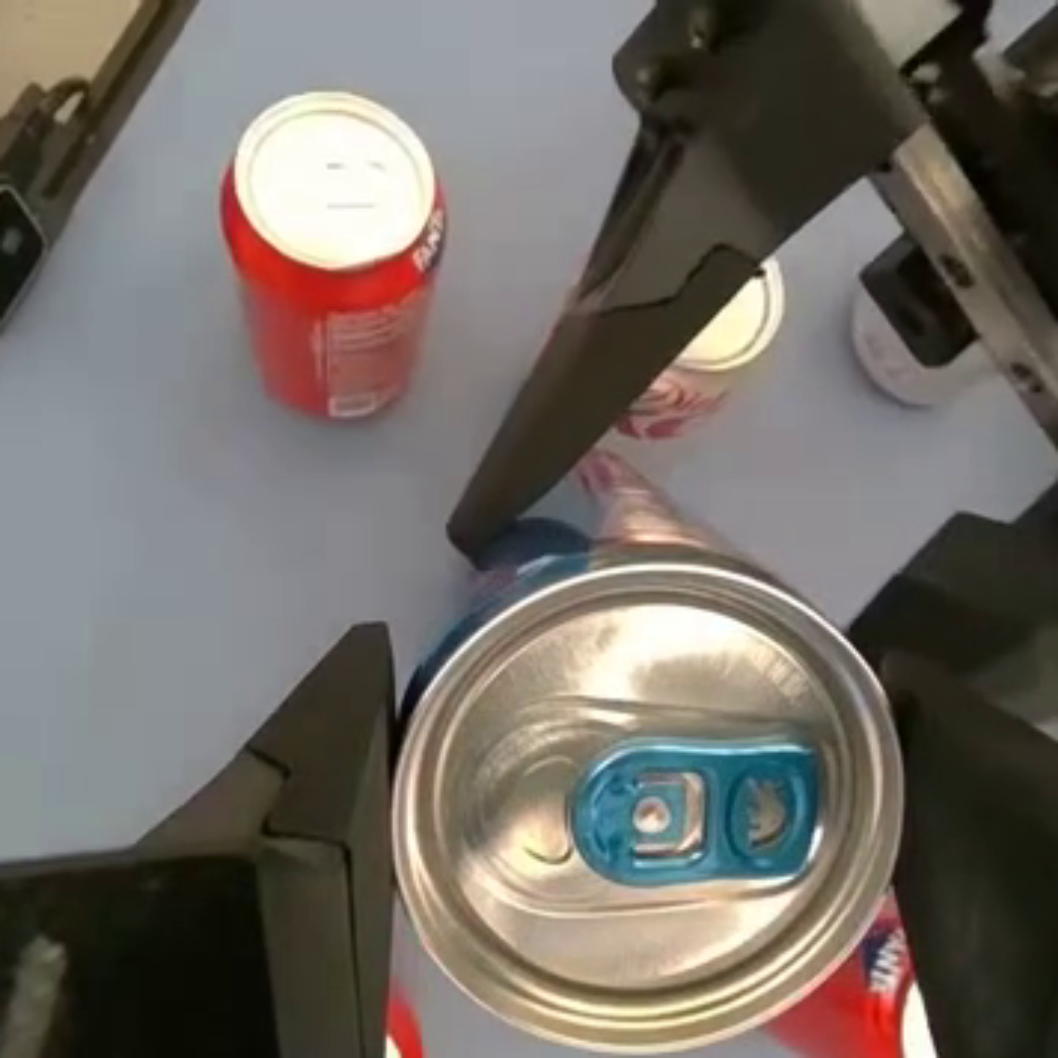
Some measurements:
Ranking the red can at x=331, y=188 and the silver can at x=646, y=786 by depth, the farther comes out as the red can.
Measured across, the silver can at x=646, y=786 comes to 2.0 inches.
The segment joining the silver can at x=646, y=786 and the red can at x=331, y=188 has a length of 8.8 inches.
